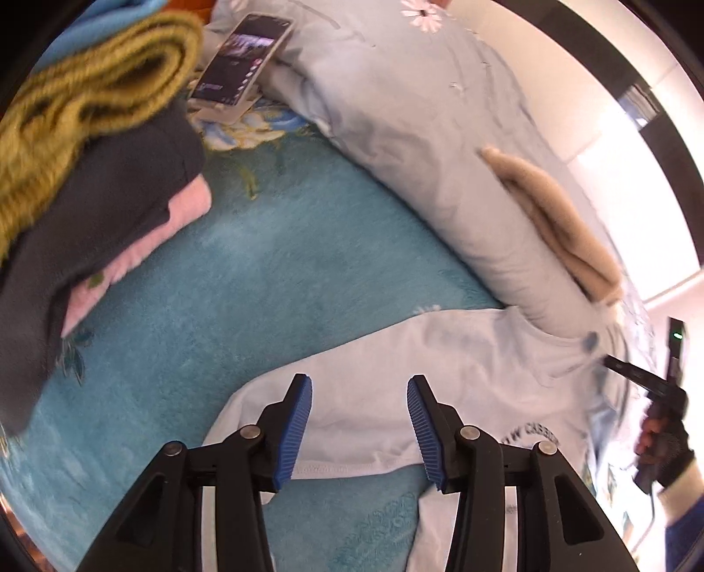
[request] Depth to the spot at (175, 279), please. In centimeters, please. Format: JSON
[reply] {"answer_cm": 20.8}
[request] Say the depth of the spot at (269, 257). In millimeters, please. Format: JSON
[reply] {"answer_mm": 248}
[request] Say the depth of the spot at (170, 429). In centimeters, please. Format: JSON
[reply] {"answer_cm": 16.5}
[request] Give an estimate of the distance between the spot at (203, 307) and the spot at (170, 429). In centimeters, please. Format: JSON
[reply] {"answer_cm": 10.9}
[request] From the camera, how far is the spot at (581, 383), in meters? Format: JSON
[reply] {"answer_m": 0.303}
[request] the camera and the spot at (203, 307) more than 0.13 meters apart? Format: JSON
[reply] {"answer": true}
